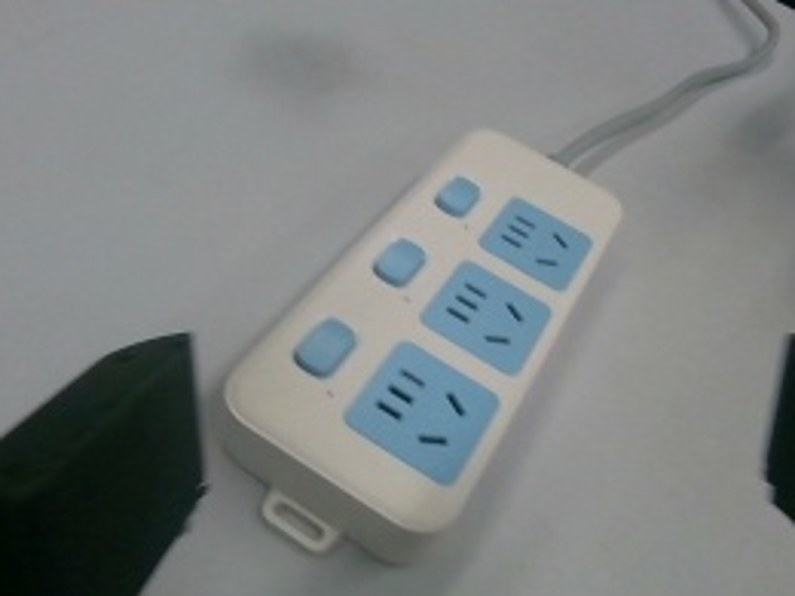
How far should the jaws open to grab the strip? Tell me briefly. Around 7.2 cm across.
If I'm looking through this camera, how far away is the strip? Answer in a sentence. The strip sits about 19.9 cm away.
